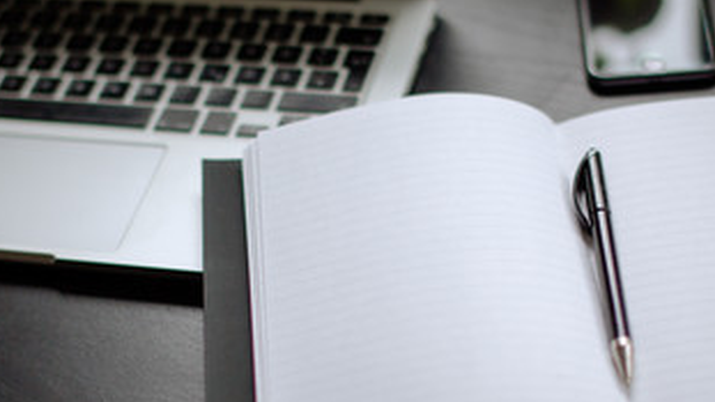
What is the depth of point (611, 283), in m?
0.496
